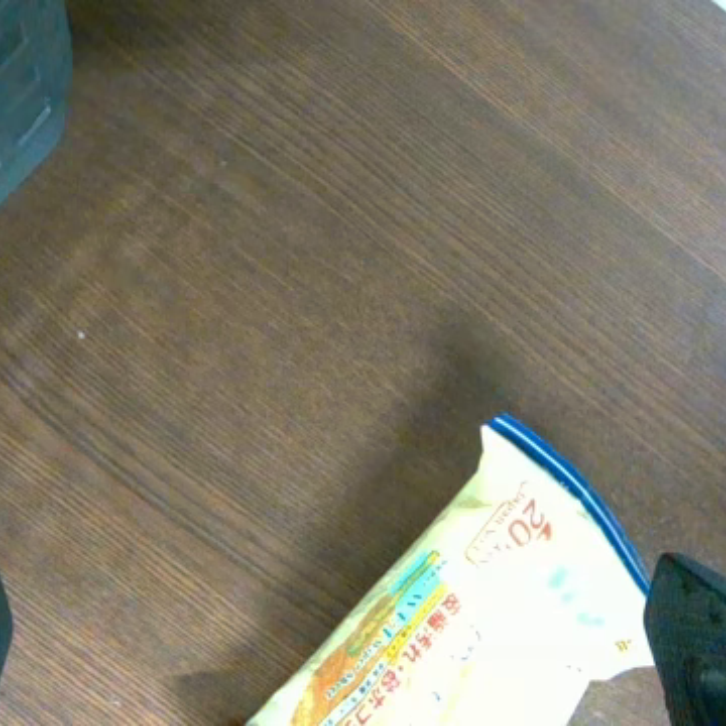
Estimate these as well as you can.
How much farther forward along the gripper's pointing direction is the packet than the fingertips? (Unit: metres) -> around 0.121 m
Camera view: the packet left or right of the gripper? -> right
